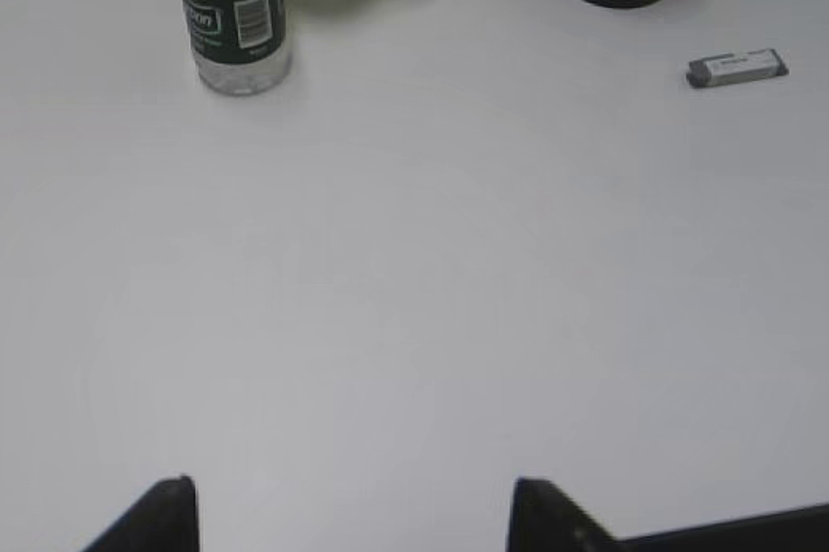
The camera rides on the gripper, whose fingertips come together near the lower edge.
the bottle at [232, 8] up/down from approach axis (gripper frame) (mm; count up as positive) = 86
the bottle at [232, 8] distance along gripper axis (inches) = 13.7
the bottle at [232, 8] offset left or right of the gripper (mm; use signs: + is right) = -61
